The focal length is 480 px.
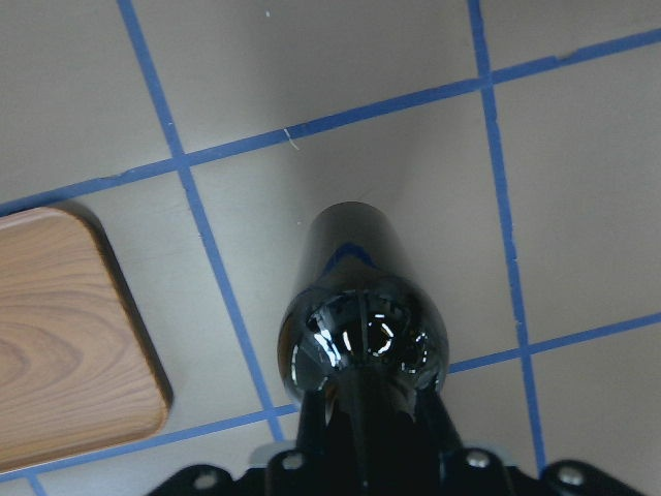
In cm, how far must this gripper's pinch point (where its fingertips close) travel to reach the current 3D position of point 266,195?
25.2

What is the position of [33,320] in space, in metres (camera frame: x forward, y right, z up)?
(0.405, -0.254, -0.060)

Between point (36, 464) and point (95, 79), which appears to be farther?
point (36, 464)

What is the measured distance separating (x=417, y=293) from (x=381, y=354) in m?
0.034

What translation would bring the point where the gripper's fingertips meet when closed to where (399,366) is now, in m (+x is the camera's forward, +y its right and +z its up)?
(0.012, 0.011, 0.016)

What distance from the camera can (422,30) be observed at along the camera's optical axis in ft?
1.146

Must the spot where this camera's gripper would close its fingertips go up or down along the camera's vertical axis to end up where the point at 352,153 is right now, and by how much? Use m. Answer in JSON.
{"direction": "up", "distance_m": 0.133}

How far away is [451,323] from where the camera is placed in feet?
1.393

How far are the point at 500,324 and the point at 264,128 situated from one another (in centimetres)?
26.4

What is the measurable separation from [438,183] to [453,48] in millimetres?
101

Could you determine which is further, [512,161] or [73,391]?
[73,391]

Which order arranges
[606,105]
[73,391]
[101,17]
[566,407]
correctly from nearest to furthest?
[101,17] → [606,105] → [73,391] → [566,407]

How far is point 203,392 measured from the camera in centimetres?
43.5

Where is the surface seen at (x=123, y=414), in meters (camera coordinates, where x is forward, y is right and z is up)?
(0.437, -0.191, -0.151)

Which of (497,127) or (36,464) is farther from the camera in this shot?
(36,464)

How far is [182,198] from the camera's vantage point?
0.380 m

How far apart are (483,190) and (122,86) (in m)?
0.289

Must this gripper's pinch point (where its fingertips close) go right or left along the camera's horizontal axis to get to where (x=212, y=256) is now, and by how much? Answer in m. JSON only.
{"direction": "left", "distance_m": 0.112}

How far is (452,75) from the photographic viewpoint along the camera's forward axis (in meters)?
0.360

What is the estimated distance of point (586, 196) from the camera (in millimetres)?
394

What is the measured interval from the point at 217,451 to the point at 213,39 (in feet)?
1.184

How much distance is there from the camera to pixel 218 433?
17.69 inches

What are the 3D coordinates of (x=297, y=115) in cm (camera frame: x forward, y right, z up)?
(36.4, -2.7, 10.2)

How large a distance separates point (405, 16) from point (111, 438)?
0.442 metres

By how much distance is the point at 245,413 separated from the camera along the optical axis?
0.444 meters

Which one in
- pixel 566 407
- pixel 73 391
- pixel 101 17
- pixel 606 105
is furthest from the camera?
pixel 566 407

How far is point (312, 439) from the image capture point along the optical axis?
0.415 ft
